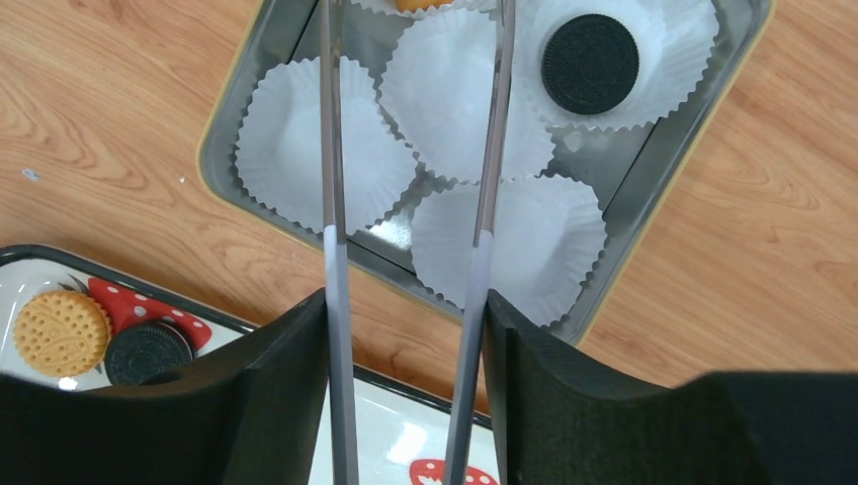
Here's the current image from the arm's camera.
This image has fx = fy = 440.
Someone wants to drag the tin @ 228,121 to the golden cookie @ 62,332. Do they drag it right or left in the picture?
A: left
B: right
A
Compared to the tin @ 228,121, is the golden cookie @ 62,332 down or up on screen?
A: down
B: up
A
